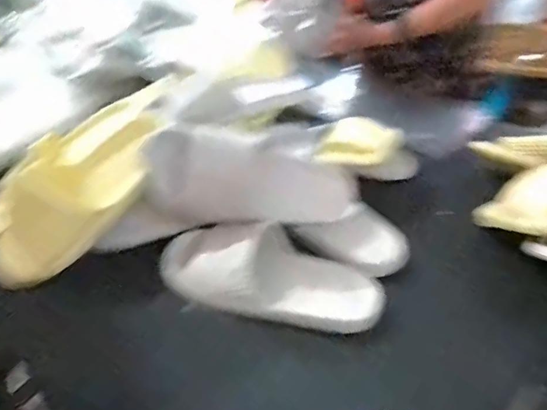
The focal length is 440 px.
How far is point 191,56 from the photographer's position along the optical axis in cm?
85.2

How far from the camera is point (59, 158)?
66.8cm

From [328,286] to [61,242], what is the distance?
0.325 meters

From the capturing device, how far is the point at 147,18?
0.842 metres

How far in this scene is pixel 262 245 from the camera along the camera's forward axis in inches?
20.29

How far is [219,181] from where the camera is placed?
2.003 ft

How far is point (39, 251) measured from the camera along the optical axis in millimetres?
564

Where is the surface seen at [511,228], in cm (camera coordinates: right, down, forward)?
(30.1, 2.9, 53.0)

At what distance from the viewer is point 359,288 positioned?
1.689 ft

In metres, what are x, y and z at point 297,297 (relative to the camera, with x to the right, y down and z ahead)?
(0.030, 0.108, 0.523)

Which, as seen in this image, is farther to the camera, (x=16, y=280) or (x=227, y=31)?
(x=227, y=31)

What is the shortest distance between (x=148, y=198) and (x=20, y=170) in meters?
0.229

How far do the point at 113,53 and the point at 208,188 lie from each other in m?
0.419

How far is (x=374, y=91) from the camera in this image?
1156 mm

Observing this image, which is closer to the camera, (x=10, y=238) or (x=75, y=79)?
(x=10, y=238)

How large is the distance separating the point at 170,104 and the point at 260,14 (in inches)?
19.06

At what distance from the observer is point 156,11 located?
84.5 cm

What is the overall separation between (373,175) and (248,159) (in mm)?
218

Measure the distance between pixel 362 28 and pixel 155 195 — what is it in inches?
29.34

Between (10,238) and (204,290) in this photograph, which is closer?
(204,290)

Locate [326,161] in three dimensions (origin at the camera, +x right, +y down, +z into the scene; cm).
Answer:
(7.9, -6.4, 63.1)

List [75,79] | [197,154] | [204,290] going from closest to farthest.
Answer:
[204,290] → [197,154] → [75,79]

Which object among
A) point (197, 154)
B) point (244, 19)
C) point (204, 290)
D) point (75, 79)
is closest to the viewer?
point (204, 290)
